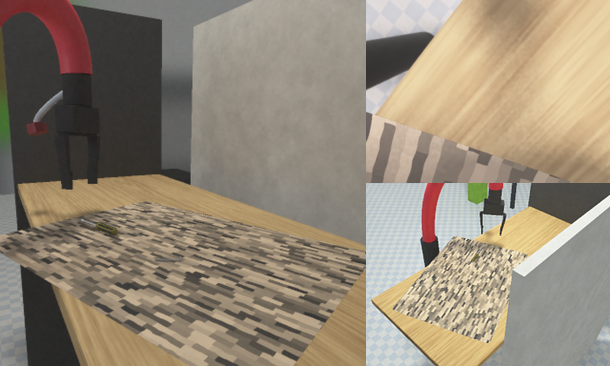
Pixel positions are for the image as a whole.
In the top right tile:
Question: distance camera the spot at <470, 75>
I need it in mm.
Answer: Approximately 186 millimetres.

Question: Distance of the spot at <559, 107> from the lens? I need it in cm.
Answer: Approximately 18.5 centimetres.

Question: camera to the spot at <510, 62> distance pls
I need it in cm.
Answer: Approximately 18.1 centimetres.

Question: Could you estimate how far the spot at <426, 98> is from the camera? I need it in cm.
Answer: Approximately 19.3 centimetres.

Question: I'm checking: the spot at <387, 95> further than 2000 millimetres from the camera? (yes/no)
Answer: No.

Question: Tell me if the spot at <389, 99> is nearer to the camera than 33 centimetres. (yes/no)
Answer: Yes.

